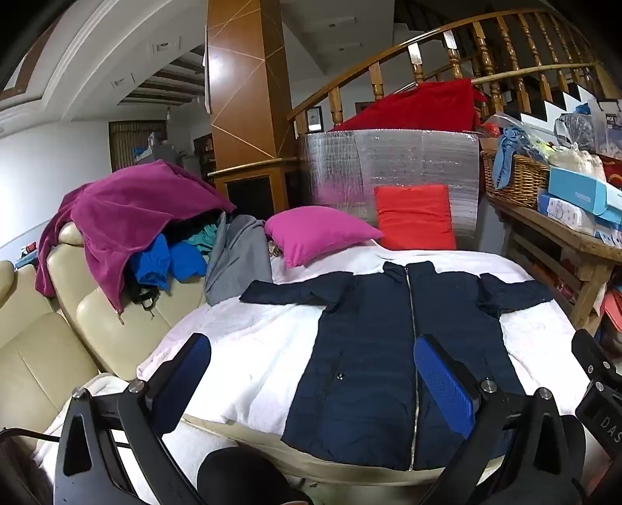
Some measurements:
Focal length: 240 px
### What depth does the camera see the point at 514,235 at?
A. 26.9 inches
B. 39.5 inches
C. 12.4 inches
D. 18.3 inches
B

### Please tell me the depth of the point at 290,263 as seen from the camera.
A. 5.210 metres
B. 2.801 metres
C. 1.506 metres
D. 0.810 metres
D

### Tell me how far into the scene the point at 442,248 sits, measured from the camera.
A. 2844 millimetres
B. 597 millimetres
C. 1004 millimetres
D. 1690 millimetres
C

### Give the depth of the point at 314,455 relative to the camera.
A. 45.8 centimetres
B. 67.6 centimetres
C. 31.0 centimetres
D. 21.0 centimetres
C

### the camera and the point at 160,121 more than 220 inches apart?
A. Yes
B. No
B

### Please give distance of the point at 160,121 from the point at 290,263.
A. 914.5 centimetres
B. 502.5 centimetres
B

